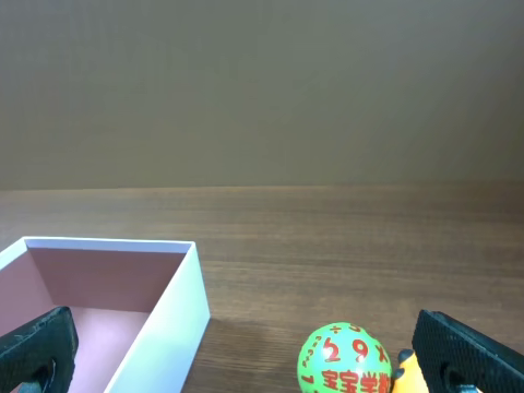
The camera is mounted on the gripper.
Question: Q: lateral offset of the ball from the end effector's fingertips. Tell me briefly.
Answer: Probably 5.7 centimeters right.

Question: Along the approach direction, how far is the ball past the fingertips? Tell me briefly.
Answer: 9.1 centimeters ahead.

Question: How far up or down in the gripper frame must the TCP shift to be aligned with the ball? Tell me briefly.
Answer: Just 12.0 centimeters down.

